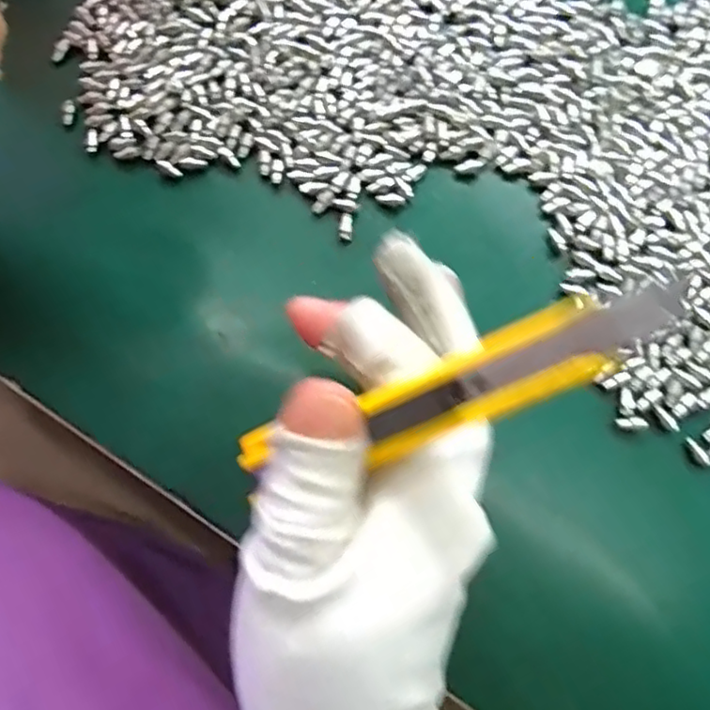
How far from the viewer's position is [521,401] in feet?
0.458

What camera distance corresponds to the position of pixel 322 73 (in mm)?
262

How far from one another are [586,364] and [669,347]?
0.417 ft

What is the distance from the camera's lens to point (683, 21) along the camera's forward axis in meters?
0.265

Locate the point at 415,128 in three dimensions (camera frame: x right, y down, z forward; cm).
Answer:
(2.4, -8.9, 25.5)

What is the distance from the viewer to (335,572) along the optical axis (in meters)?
0.151

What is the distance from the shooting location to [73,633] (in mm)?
224

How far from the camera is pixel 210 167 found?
25.8cm

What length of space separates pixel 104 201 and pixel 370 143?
108 millimetres

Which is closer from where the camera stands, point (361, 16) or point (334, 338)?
point (334, 338)

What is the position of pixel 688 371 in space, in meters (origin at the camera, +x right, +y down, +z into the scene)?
(0.122, 0.006, 0.236)

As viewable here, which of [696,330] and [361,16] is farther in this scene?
[361,16]

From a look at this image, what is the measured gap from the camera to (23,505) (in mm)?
260

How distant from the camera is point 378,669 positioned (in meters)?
0.156

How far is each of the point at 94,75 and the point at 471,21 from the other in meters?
0.155

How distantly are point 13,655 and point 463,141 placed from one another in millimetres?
240

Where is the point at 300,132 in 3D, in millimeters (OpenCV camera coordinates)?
(-21, -88, 256)

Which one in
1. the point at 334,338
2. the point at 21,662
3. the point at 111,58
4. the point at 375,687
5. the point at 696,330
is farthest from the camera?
the point at 111,58

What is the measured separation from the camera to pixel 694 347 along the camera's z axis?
23.8cm

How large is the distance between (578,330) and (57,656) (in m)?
0.197

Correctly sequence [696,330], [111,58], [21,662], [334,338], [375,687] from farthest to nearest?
[111,58], [696,330], [21,662], [334,338], [375,687]

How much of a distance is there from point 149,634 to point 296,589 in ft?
0.384

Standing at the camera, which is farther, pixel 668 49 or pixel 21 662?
pixel 668 49
